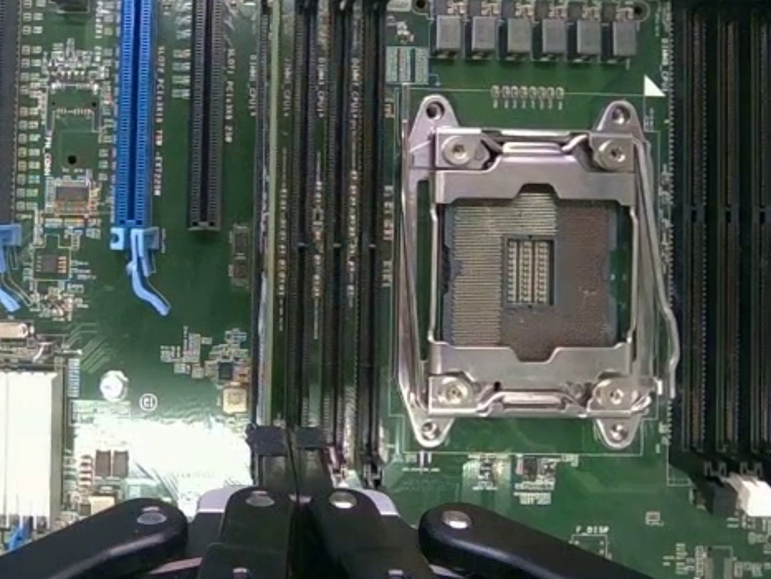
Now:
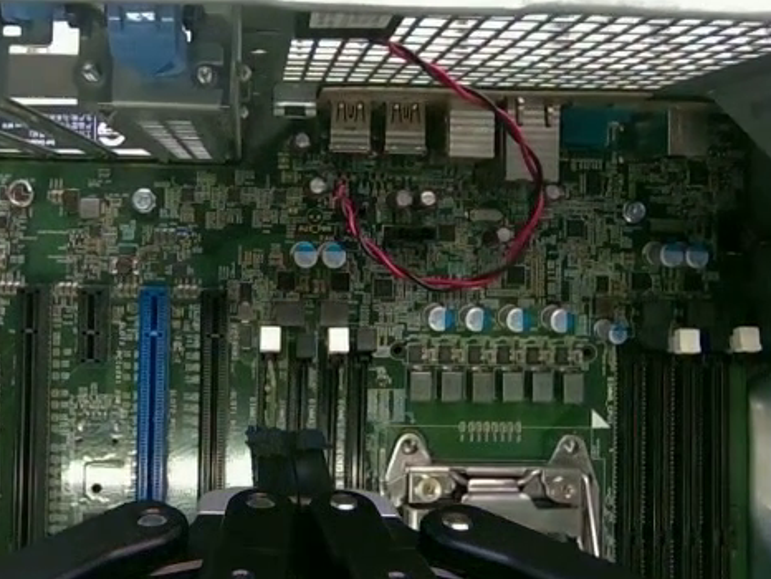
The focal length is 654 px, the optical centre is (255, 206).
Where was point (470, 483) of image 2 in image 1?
[505, 147]
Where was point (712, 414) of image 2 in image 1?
out of view
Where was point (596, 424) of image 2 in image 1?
[649, 91]
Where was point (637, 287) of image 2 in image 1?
out of view
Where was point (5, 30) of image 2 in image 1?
out of view
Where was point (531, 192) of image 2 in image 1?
out of view
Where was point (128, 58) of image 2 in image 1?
out of view
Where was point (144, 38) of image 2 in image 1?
out of view
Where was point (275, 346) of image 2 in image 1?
out of view
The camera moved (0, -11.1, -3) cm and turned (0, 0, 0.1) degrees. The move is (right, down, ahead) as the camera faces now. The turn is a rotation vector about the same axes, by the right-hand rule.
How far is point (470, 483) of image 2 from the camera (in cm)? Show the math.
Match in image 1: (505, 147)
Lens distortion: small
Corrected for the turn = (505, 147) rotated by (0, 0, -0.1) degrees = (505, 147)
Parallax in y = 147 - 483 = -336 px
Pixels from centre = 147 - 206 = -59 px
Depth = (focal length * move down - pixels from centre * move ahead) / parallax = (654 * (-11.1) - (-59) * (-3)) / (-336) = (-7259.4 - 177) / (-336) = -7436.4 / (-336) = 22.1 cm
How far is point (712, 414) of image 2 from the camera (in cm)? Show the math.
Match in image 1: out of view, so can't triangulate
Estimated depth ≈ 22.3 cm
